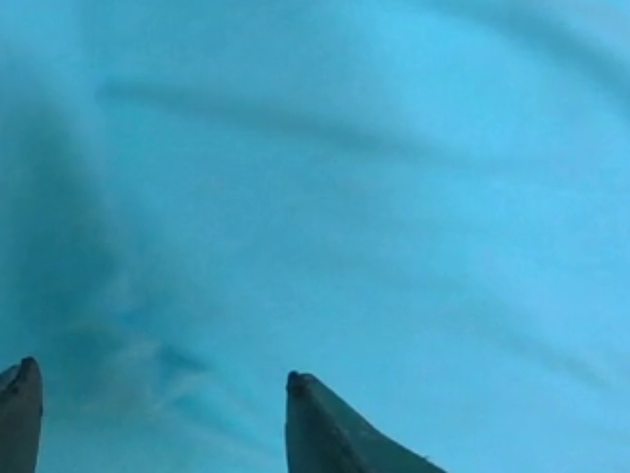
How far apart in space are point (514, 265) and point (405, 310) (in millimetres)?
55

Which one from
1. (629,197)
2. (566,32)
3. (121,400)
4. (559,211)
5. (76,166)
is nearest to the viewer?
(76,166)

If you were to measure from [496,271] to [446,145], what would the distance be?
65 mm

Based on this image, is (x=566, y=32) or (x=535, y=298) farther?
(x=535, y=298)

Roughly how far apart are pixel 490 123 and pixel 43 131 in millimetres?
161

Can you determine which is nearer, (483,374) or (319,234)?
(319,234)

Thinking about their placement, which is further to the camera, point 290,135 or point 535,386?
point 535,386

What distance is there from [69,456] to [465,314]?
16.5 cm

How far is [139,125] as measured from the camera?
20.5cm

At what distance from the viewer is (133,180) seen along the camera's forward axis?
20.9cm

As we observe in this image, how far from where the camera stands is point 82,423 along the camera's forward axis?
22.1 centimetres

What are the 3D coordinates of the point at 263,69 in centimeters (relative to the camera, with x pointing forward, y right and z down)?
(22.1, -1.5, -4.7)

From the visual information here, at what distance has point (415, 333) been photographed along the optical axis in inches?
11.78

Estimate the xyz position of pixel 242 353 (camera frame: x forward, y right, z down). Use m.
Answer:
(0.252, -0.024, 0.039)

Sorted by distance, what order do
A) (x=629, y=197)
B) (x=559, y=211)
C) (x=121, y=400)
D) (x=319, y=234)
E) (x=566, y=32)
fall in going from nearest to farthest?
(x=121, y=400) < (x=319, y=234) < (x=566, y=32) < (x=559, y=211) < (x=629, y=197)

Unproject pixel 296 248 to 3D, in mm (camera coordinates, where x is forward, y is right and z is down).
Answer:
(251, -6, 4)

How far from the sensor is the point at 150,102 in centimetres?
20.4

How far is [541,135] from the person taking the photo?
0.301 meters

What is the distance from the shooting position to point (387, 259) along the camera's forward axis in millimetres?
277

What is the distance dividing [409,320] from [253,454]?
0.077 metres

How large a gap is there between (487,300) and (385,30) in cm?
12.4

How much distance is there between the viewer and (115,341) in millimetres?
221

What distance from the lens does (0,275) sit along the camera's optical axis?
0.193 meters
